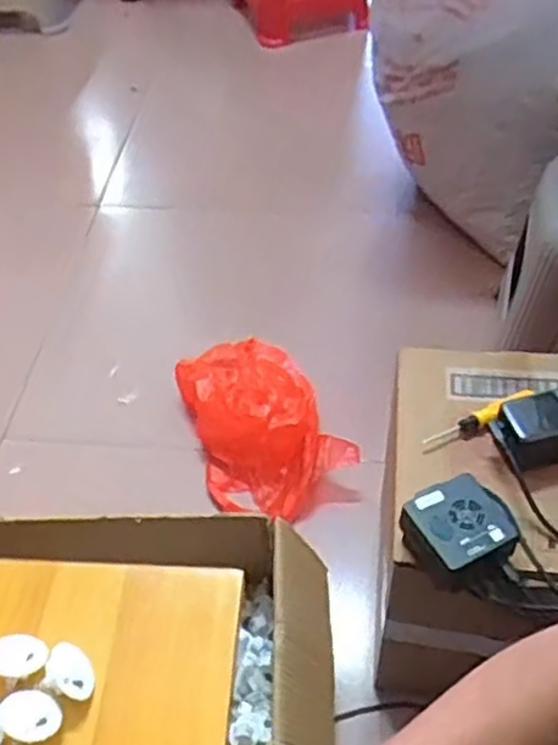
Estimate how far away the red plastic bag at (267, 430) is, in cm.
119.1
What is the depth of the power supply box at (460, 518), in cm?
70.7
